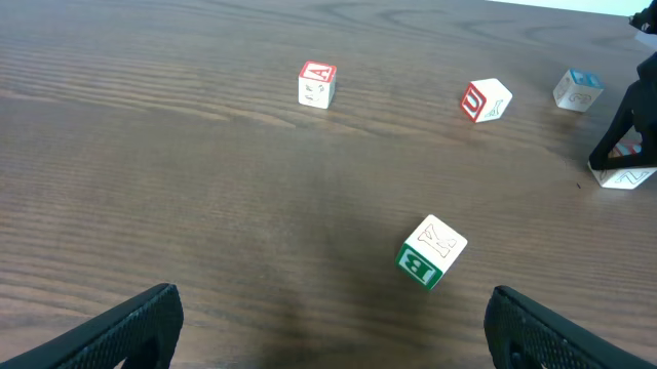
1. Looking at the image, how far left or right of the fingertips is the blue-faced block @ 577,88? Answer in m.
right by 0.255 metres
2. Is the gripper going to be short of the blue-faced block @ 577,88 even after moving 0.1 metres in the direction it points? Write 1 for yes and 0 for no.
1
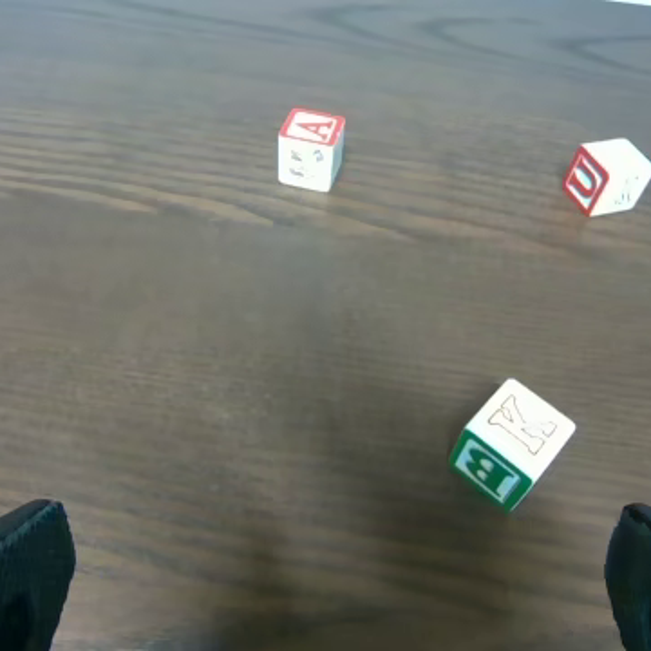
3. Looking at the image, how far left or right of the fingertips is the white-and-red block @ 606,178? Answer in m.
right by 0.145 metres
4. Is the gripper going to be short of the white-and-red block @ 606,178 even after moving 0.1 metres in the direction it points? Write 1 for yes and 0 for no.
1
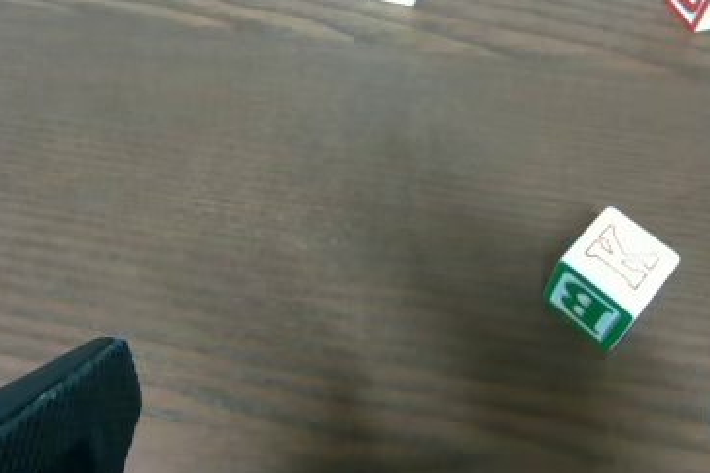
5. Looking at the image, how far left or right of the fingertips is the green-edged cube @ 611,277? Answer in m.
right by 0.062 metres
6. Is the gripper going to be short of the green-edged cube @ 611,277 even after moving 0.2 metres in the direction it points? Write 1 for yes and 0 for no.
0
